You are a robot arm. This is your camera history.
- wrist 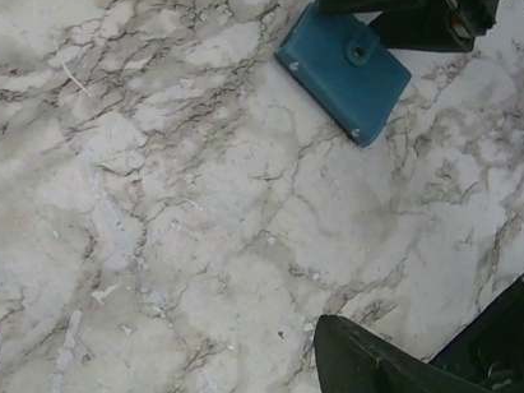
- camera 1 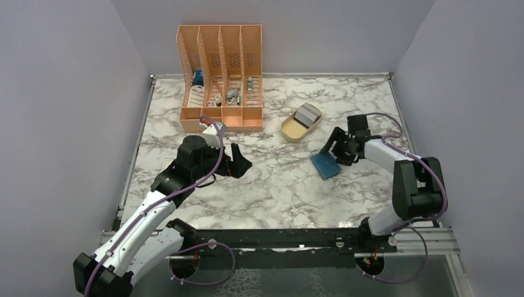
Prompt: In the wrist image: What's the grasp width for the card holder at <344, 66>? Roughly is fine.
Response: 4 in

